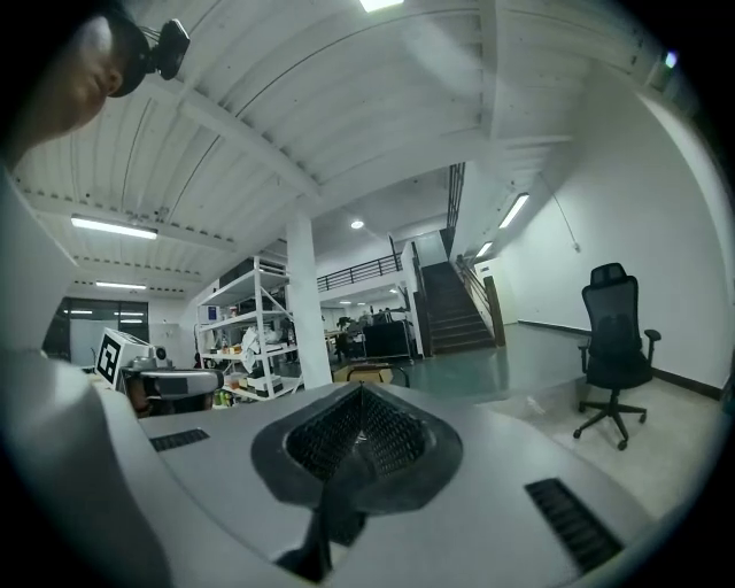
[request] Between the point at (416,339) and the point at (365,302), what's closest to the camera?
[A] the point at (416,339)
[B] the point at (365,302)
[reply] A
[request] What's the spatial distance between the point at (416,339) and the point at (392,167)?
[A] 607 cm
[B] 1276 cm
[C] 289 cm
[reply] C
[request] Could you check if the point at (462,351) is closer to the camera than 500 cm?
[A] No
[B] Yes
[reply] B
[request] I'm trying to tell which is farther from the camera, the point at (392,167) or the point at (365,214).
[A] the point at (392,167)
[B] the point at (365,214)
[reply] B
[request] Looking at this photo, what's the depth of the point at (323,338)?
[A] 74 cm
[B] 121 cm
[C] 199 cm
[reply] C
